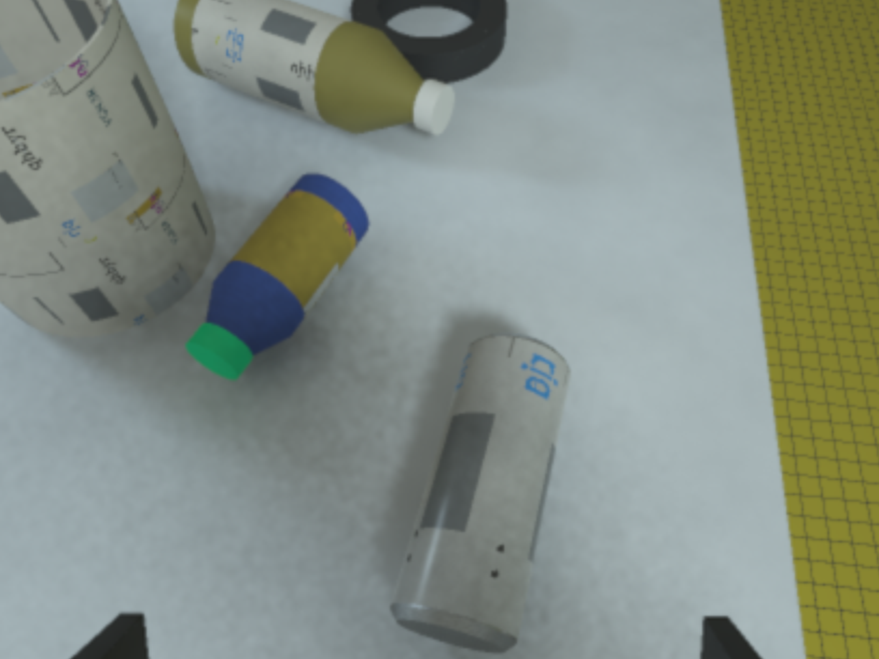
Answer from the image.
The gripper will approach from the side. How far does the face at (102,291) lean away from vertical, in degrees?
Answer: approximately 2 deg
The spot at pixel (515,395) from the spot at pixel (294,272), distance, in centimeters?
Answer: approximately 13.5 cm
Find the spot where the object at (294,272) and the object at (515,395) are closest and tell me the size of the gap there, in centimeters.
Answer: approximately 9.0 cm
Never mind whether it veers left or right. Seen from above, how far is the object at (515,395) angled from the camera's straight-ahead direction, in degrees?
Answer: approximately 18 deg
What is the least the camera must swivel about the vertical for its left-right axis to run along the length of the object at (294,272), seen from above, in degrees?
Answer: approximately 63 deg
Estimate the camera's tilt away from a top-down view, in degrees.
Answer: approximately 34 deg
